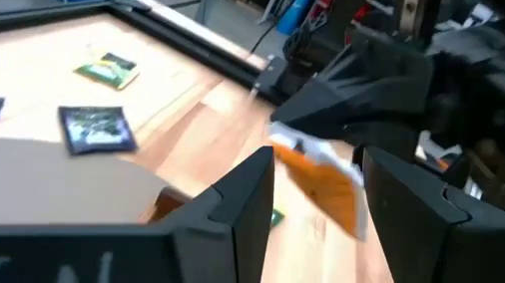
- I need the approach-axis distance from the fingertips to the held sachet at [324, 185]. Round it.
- Roughly 3 centimeters.
